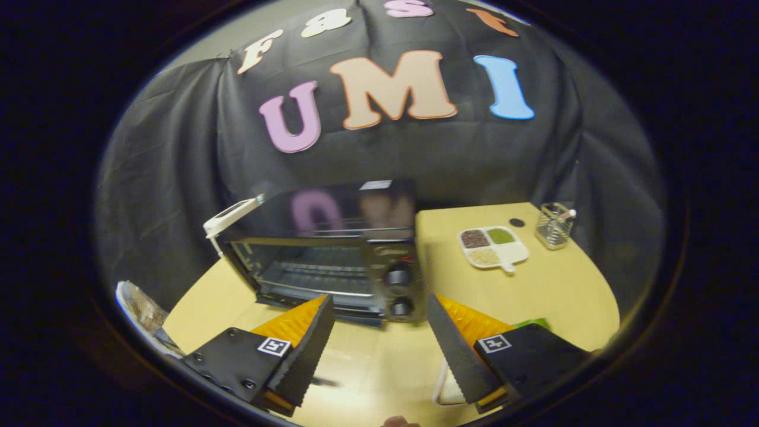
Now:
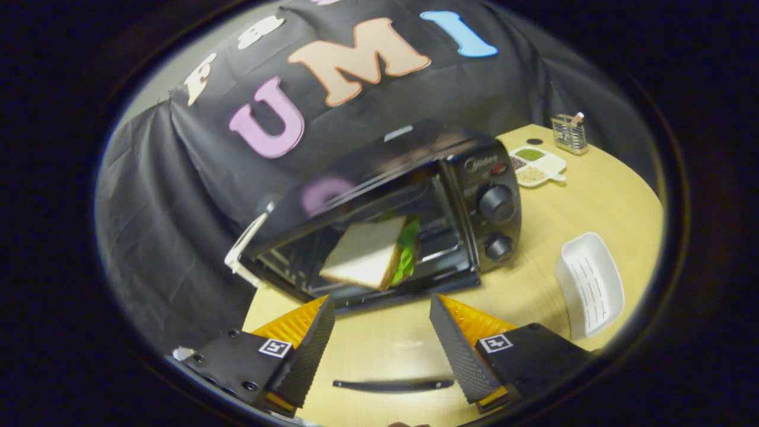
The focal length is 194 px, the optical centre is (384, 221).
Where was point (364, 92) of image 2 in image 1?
[380, 124]
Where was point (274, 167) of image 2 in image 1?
[281, 160]
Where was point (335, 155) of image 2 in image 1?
[333, 171]
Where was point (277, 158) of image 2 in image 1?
[287, 153]
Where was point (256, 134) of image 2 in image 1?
[278, 125]
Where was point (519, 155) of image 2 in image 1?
[489, 233]
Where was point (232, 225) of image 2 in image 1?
[224, 193]
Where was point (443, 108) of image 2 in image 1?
[446, 162]
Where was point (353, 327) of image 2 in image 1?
hidden
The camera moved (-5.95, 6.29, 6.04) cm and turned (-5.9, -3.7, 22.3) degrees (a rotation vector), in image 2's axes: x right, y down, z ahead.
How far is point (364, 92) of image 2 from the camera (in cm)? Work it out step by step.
Same point in image 1: (380, 124)
Lens distortion: too large to triangulate
Estimated depth ~ 47.5 cm
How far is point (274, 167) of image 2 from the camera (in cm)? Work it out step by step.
Same point in image 1: (281, 160)
Lens distortion: too large to triangulate
Estimated depth ~ 66.9 cm
